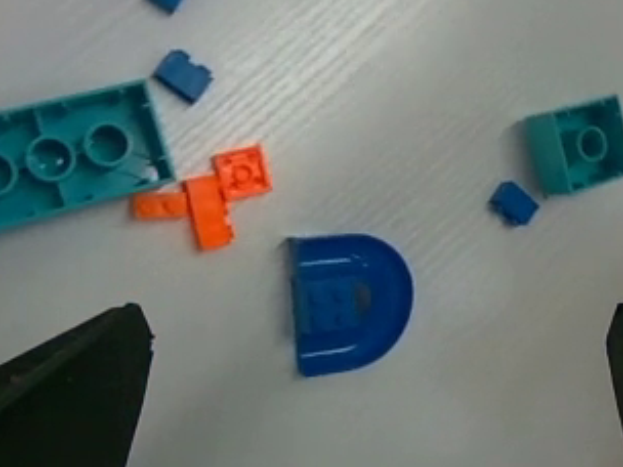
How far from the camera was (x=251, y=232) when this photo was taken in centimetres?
27.5

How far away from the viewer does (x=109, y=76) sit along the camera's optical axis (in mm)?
262

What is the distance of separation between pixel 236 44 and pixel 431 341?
0.126 meters

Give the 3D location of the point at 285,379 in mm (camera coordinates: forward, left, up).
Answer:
(280, 8, -50)

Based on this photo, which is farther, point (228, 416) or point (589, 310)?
point (589, 310)

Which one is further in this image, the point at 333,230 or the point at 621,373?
the point at 333,230

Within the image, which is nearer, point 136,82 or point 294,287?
point 136,82

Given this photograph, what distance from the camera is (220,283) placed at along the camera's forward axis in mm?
273

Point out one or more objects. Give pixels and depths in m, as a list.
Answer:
- blue D-shaped brick [349,304]: 0.268 m
- teal square [578,144]: 0.287 m
- teal bar [42,162]: 0.246 m

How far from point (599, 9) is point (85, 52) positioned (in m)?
0.196

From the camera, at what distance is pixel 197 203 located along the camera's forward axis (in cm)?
26.5

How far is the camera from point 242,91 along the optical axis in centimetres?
27.4

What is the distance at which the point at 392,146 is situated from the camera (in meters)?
0.289

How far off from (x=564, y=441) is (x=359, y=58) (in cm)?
17.0

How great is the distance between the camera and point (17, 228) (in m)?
0.256

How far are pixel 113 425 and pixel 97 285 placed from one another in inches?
5.12

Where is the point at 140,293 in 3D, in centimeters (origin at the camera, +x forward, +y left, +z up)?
(26.6, 5.4, -1.9)

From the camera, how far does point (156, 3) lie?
264 mm
